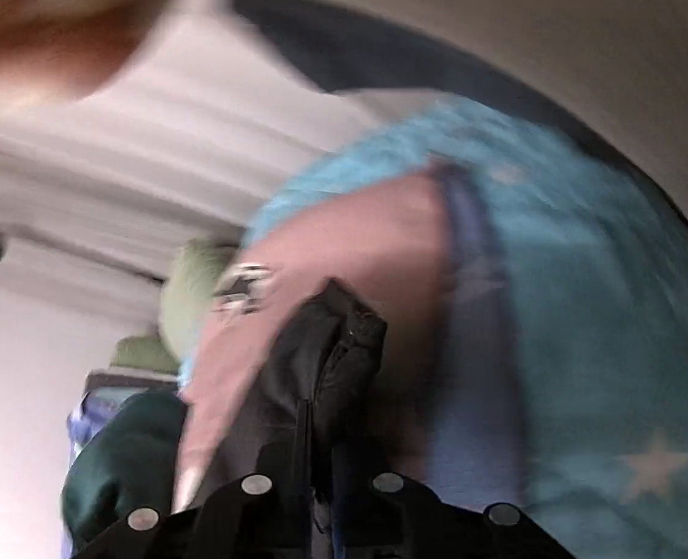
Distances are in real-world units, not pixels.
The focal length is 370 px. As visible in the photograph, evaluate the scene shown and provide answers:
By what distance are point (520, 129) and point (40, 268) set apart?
1.468 m

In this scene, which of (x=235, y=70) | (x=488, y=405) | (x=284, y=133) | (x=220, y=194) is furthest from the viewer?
(x=220, y=194)

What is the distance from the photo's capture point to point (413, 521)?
0.063 metres

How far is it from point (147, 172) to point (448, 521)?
92.5cm

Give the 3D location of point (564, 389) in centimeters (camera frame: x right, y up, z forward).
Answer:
(7.3, -3.4, 10.4)

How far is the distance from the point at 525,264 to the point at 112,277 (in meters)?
1.293

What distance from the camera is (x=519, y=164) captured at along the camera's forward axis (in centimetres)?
19.2

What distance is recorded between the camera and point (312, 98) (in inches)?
25.75

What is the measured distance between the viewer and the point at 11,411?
0.984 metres

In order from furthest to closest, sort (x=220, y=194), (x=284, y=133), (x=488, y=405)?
(x=220, y=194)
(x=284, y=133)
(x=488, y=405)

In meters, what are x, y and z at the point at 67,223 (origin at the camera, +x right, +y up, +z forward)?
(-0.803, 0.190, 0.869)

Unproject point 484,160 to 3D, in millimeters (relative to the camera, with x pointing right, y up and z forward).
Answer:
(90, 78, 220)

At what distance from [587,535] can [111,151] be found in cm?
96.8

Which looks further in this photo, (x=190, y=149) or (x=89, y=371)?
(x=89, y=371)

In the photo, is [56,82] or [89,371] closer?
[56,82]

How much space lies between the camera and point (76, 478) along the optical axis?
296 mm

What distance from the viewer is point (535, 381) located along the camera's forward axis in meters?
0.113

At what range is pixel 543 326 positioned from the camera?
124mm

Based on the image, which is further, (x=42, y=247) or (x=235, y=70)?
(x=42, y=247)

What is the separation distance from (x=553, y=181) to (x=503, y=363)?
10.1cm

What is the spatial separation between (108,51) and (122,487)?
38.1 cm

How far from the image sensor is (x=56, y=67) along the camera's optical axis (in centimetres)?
12.1

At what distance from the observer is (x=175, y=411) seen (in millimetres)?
445
